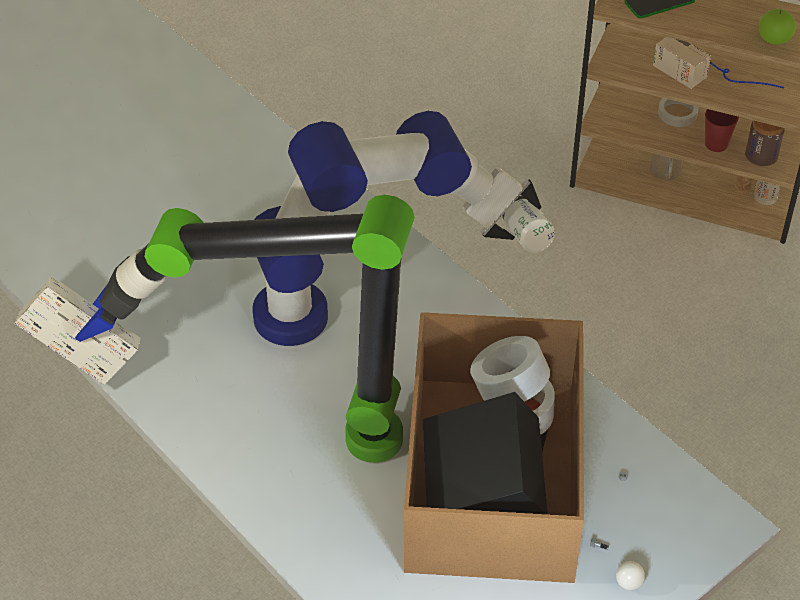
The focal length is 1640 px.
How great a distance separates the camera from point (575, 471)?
2506 millimetres

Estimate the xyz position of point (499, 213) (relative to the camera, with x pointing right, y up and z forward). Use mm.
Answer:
(172, 150, 2832)

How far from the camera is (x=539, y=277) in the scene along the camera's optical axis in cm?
407.5

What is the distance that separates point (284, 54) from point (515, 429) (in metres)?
2.43

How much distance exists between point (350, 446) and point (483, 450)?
0.28 m

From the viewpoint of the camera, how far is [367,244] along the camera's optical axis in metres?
2.26

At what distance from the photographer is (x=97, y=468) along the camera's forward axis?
3.69 meters

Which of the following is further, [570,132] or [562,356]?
[570,132]

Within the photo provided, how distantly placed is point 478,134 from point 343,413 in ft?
6.10

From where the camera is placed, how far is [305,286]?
8.879 ft

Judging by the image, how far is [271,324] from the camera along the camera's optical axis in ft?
9.13

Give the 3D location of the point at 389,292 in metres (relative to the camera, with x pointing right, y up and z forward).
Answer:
(-0.015, 0.011, 2.350)

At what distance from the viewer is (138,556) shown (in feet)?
11.61

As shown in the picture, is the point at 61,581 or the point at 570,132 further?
the point at 570,132

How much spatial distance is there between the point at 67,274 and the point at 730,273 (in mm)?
1841

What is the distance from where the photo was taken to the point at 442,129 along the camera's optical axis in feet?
8.94

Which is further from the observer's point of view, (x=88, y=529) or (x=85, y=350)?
(x=88, y=529)
